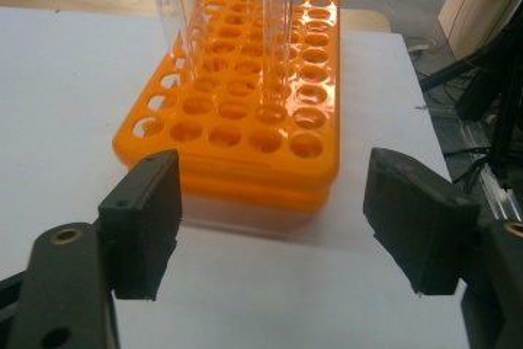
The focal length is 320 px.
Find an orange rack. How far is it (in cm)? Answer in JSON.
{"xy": [256, 144], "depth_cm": 17.8}
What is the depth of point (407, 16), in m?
1.87
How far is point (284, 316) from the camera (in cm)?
16.1
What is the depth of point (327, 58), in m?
0.23
